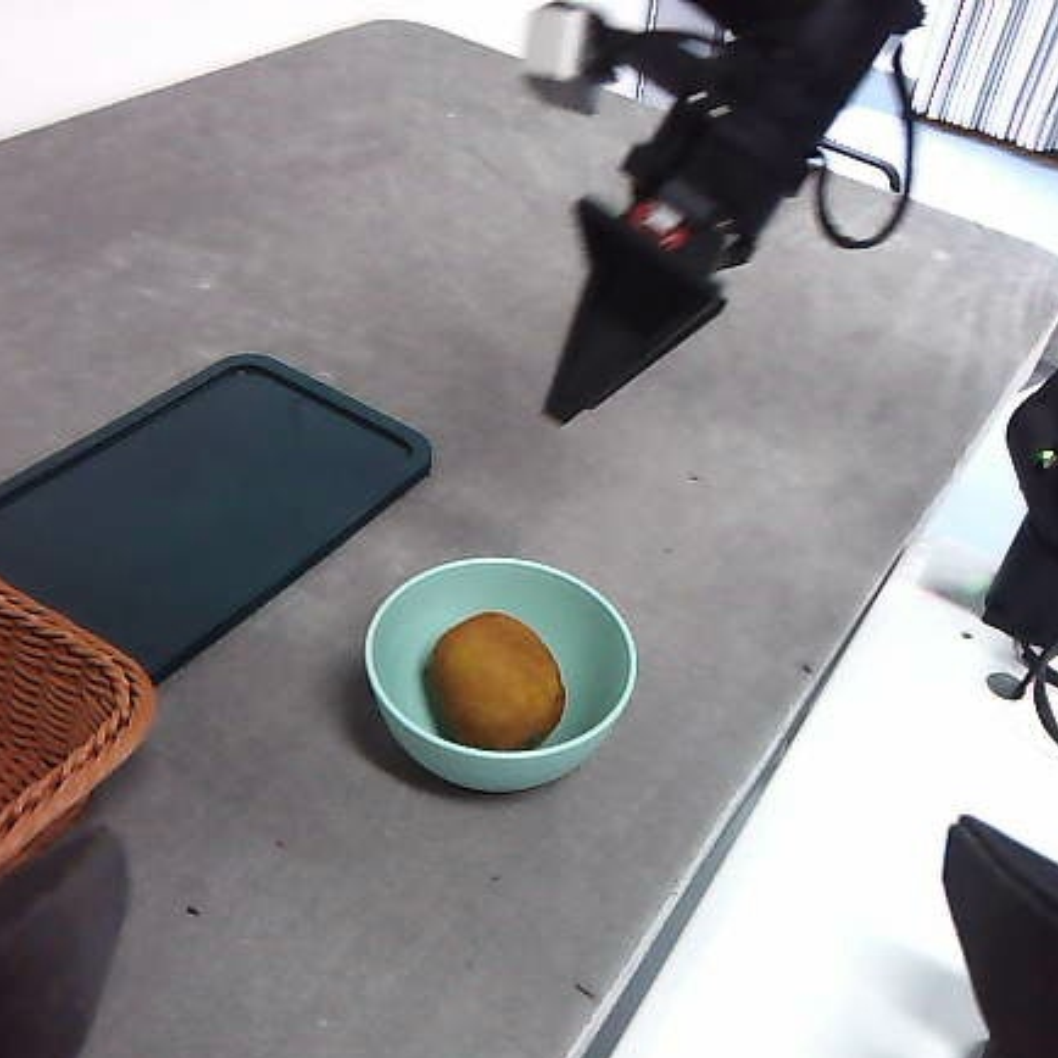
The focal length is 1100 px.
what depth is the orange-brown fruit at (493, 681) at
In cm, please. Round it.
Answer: 49
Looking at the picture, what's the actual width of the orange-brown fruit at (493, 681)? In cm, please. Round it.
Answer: 6
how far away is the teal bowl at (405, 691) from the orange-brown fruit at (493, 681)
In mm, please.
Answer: 48
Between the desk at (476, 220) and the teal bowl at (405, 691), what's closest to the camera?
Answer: teal bowl
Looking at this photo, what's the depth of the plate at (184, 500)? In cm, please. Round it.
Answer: 61
